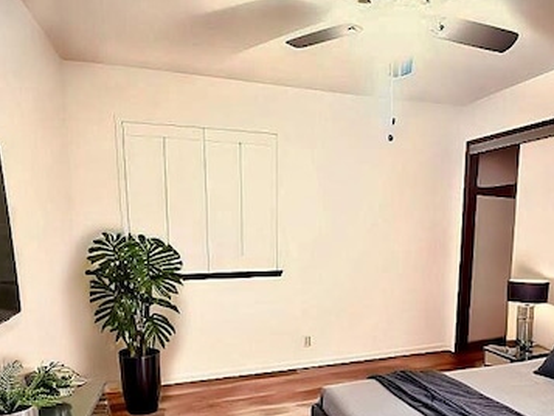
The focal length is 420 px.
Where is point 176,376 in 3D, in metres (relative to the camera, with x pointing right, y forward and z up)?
(-0.91, 3.70, -1.55)

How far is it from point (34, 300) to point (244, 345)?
6.16 feet

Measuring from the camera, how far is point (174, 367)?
12.1 feet

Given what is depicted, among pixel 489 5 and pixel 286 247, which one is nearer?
pixel 489 5

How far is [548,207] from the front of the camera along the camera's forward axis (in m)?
4.17

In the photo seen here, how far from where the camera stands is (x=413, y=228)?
4.41m

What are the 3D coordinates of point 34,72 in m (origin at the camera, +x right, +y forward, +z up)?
(-1.48, 2.92, 0.80)

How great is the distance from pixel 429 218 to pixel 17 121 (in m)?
3.68

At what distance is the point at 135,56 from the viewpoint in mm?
3458

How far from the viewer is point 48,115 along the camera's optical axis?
3154 mm

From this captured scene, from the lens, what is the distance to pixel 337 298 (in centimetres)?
416

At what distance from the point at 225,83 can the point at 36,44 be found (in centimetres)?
142

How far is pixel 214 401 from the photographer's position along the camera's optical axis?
10.8 ft

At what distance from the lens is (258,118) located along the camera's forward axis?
13.1 feet

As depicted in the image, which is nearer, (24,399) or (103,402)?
(24,399)

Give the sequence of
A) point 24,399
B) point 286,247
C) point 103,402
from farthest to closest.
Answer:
point 286,247 > point 103,402 > point 24,399

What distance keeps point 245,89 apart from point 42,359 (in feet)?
8.73

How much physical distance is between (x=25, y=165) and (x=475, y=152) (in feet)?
12.9

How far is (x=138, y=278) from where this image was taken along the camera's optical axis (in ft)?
10.2

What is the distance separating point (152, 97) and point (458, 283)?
3566mm

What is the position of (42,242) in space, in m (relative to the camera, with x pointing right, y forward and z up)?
(-1.46, 2.78, -0.25)

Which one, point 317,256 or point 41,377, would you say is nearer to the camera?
point 41,377

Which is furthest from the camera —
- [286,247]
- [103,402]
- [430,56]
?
[286,247]
